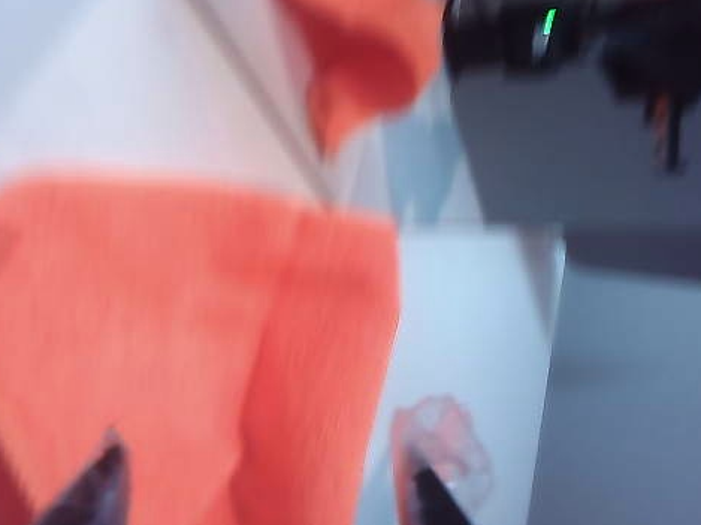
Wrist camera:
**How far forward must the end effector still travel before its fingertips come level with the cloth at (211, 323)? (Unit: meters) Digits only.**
0.132

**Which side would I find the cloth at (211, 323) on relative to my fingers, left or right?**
left

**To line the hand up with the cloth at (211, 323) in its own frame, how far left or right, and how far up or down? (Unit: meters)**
left: 0.035 / down: 0.082

